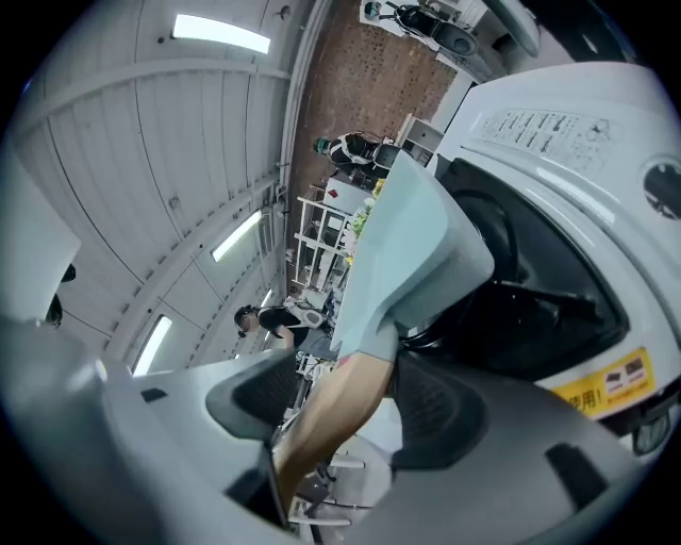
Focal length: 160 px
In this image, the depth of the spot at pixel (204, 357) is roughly 98.4 in.
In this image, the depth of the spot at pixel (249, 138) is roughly 79.6 in.
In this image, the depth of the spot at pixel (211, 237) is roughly 85.9 in.
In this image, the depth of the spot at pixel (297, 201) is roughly 143.2 in.
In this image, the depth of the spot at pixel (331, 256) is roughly 153.4 in.
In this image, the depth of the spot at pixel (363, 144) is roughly 62.7 in.
